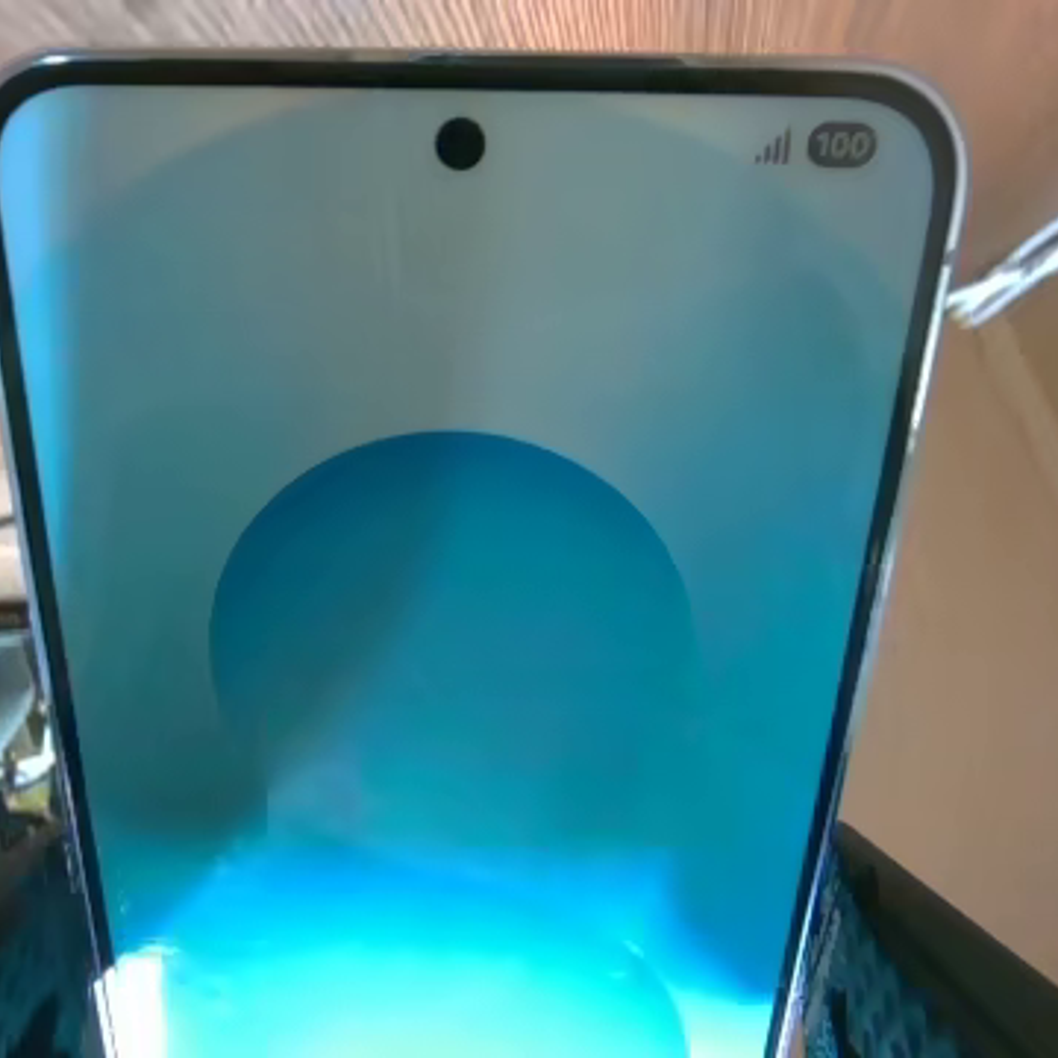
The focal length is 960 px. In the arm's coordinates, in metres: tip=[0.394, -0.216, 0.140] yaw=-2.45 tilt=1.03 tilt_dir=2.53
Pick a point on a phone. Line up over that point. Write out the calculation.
Phone: at (465, 321)
Going straight down, the gripper lands at: (447, 868)
Gap right in the picture ≈ 0.019 m
Gap up in the picture ≈ 0.032 m
Picture right, in the arm's axes = (cos(yaw), sin(yaw)) = (cos(-2.45), sin(-2.45)) = (-0.770, -0.638)
Picture up, in the arm's axes = (-sin(yaw), cos(yaw)) = (0.638, -0.770)
Move = gap right × picture right + gap up × picture up = 0.019 × (-0.770, -0.638) + 0.032 × (0.638, -0.770) = (0.006, -0.037) m
Target = tip + move = (0.394, -0.216) + (0.006, -0.037) = (0.400, -0.253) m
Length of the move = √(0.006² + (-0.037)²) = 0.037 m
Lined up already (within 0.02 m)? 0.037 ≥ 0.02, so no
